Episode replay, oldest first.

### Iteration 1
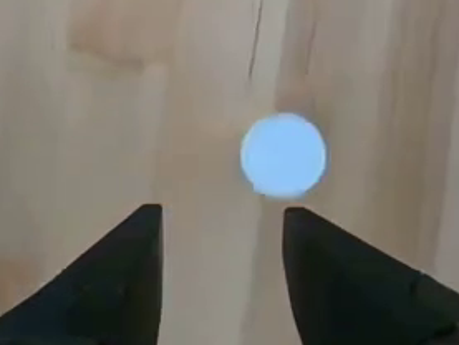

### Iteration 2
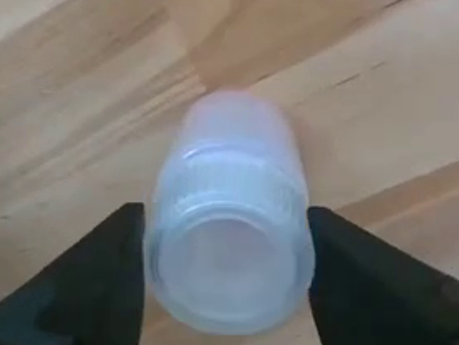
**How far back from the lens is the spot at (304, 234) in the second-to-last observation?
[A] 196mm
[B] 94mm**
[B]


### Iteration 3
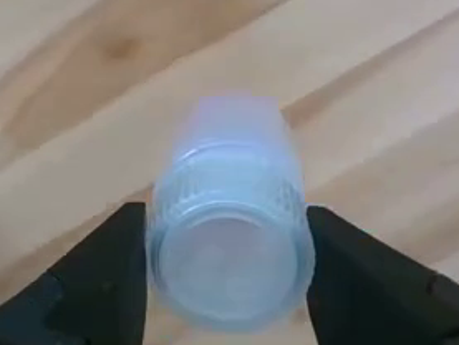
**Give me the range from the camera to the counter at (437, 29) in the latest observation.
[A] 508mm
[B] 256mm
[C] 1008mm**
[B]

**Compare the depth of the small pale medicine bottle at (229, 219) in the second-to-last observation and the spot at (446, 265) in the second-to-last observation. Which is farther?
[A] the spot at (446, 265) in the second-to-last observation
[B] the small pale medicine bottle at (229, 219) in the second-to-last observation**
[A]

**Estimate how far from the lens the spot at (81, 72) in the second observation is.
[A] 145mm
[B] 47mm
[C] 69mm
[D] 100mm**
[A]

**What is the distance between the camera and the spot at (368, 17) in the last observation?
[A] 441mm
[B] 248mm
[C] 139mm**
[B]

